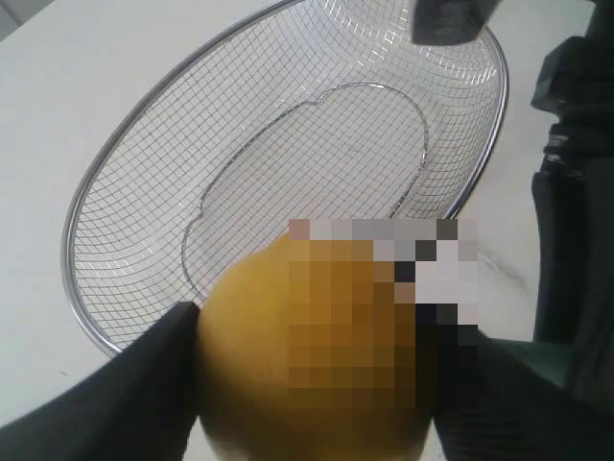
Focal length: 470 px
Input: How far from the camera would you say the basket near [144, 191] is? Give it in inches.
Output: 12.9
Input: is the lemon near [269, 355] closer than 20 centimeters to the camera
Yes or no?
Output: Yes
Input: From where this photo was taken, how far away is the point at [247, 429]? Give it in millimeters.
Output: 91
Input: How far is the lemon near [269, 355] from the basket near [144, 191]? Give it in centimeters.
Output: 26.3
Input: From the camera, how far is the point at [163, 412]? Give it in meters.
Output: 0.091
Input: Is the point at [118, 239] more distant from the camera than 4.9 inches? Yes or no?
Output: Yes
